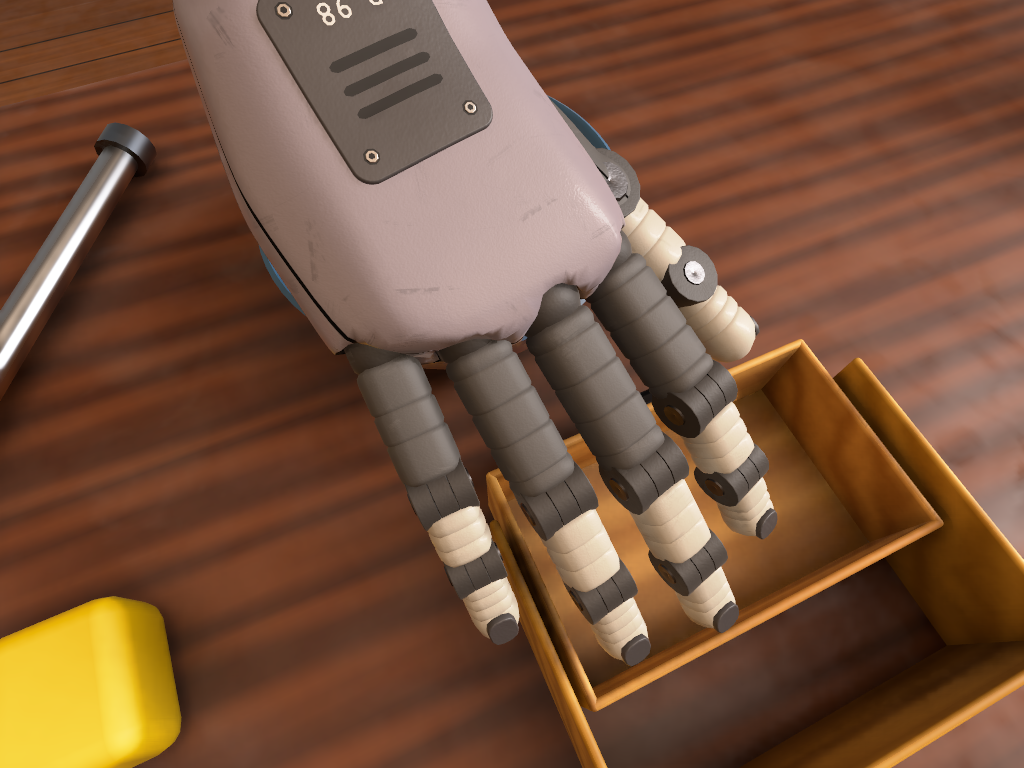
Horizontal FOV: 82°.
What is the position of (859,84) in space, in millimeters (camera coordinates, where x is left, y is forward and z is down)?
(-206, 347, -177)

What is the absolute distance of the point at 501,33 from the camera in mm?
136

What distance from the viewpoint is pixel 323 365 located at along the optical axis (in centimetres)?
26.0

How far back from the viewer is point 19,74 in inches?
59.02

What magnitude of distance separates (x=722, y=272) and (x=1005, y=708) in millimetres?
198

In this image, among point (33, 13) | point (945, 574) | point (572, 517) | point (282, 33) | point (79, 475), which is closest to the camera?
point (282, 33)

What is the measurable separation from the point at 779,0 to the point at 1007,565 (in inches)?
14.54

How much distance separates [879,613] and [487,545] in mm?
170

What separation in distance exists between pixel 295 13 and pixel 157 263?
0.21 m

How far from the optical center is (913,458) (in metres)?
0.19

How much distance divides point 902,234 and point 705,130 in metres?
0.12

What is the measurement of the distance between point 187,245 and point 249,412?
0.332 ft

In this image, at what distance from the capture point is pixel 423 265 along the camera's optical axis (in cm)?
12.1

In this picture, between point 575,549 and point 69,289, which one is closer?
point 575,549

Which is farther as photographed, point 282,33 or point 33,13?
point 33,13

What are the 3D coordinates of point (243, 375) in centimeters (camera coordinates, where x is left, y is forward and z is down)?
(11.8, 25.7, -0.4)

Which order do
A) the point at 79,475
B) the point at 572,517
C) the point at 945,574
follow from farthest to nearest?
the point at 79,475, the point at 945,574, the point at 572,517

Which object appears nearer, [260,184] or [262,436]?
[260,184]

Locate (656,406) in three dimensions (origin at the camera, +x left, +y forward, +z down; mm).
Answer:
(-39, 157, 6)

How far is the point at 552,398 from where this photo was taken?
0.25 m

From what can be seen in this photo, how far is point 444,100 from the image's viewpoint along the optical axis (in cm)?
12.3

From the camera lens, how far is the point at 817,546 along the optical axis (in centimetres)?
22.0

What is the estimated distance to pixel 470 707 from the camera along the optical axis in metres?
0.20
